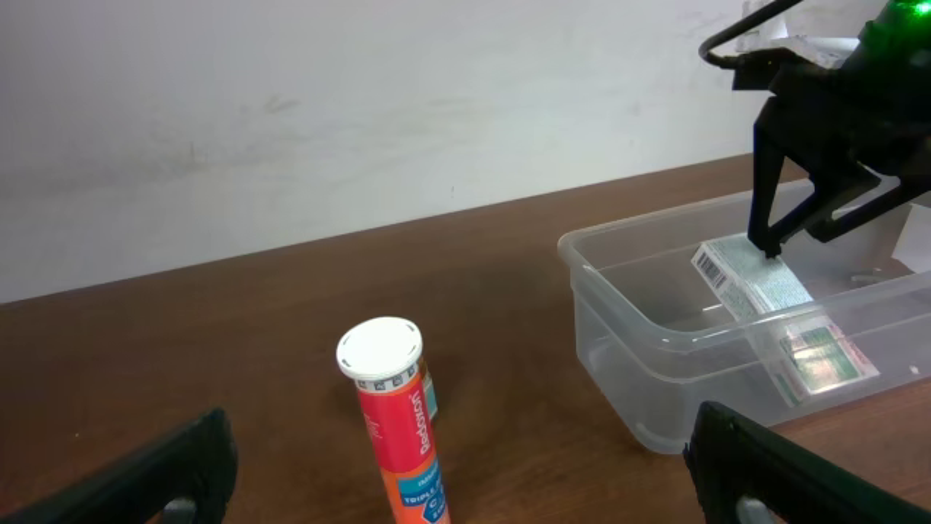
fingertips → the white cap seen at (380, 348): 93 mm
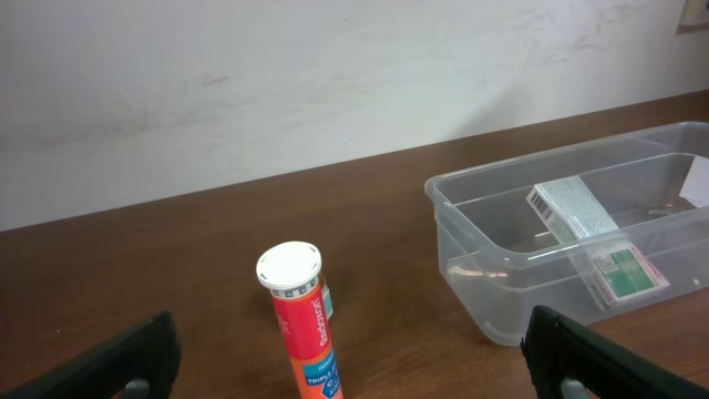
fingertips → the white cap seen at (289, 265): 93 mm
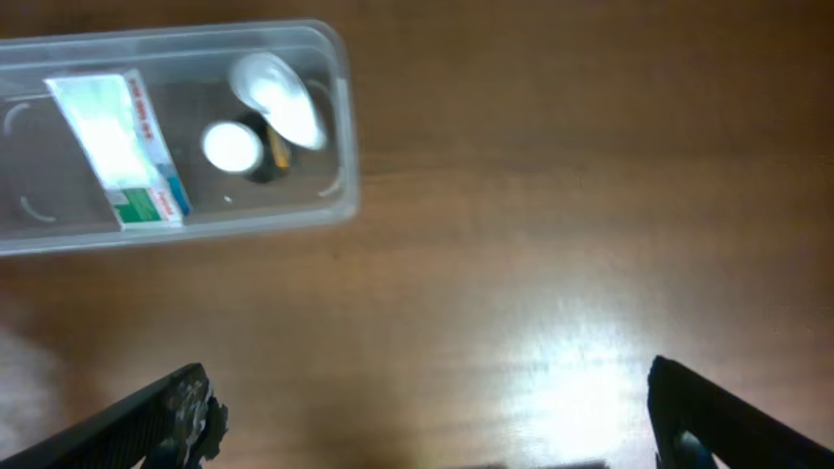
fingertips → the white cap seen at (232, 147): 223 mm
